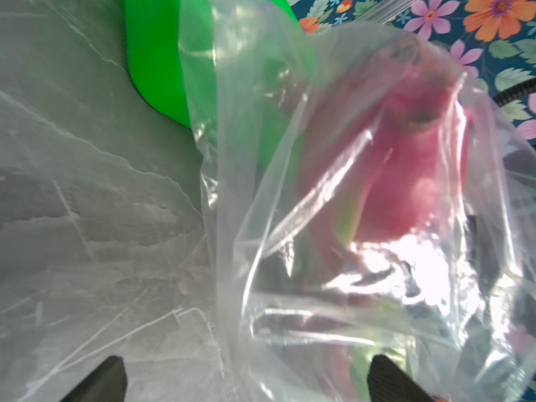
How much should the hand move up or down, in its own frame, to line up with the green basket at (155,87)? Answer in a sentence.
The up/down offset of the green basket at (155,87) from the tool axis, in gripper coordinates, is 7.3 centimeters up.
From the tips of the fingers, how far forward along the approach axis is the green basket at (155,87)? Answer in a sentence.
The approach-axis offset between the TCP and the green basket at (155,87) is 18.7 centimeters.
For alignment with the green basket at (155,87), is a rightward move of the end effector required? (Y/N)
N.
